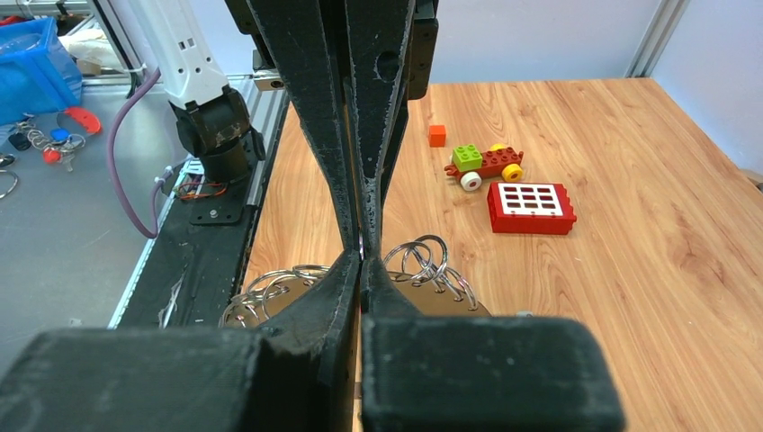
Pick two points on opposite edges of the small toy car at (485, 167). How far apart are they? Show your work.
True span ≈ 10.8 cm
Edges: (444, 169), (520, 166)
Span in the image = √((520 - 444)² + (169 - 166)²) = 76 px
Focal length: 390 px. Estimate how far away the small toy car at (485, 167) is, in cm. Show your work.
Distance = focal length × true span / span in the image = 390 × 10.8 / 76 = 55.4 cm
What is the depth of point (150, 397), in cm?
3.1
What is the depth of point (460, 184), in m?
0.569
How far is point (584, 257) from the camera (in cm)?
47.6
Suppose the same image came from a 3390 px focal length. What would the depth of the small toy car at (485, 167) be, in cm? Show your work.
Distance = focal length × true span / span in the image = 3390 × 10.8 / 76 = 481.7 cm
